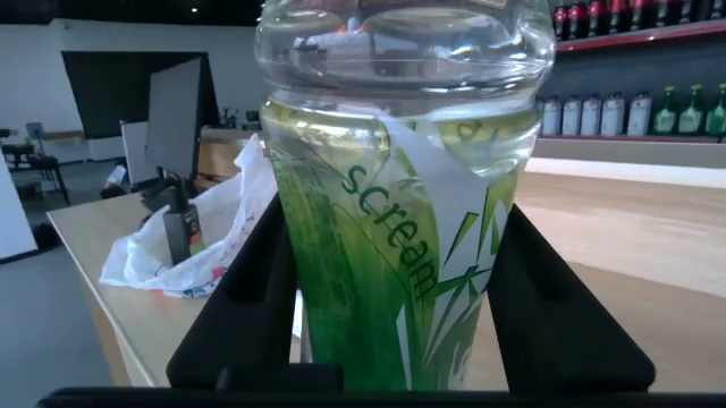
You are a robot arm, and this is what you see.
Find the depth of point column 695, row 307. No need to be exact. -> Roughly 0.43 m.
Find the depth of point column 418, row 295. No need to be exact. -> Roughly 0.08 m.
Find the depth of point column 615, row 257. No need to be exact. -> Roughly 0.49 m.
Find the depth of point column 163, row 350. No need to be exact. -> Roughly 0.43 m.
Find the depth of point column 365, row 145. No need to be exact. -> Roughly 0.07 m.
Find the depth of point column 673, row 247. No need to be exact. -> Roughly 0.44 m.
